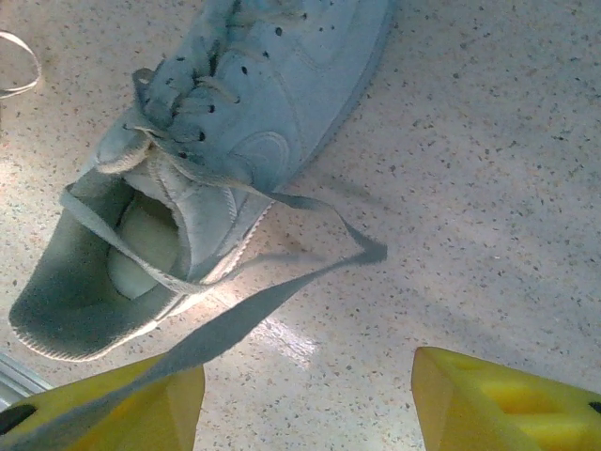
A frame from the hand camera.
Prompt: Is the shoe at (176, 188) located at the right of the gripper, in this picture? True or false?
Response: false

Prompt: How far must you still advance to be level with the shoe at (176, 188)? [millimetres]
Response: 82 millimetres

